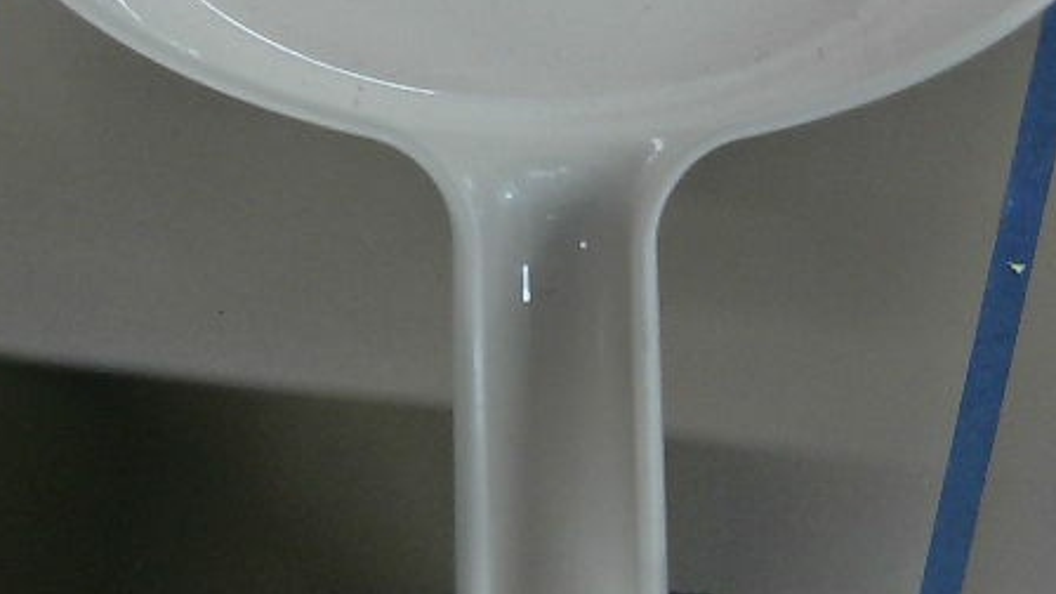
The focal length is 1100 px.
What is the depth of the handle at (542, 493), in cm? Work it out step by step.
True size ≈ 2.9 cm
Edge pixels: (459, 495), (664, 492)
Apparent size = √((664 - 459)² + (495 - 492)²) = 205 px
Depth = focal length × true size / apparent size = 1100 × 2.9 / 205 = 15.6 cm
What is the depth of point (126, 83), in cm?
23.9
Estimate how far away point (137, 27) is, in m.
0.196
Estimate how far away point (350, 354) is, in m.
0.249
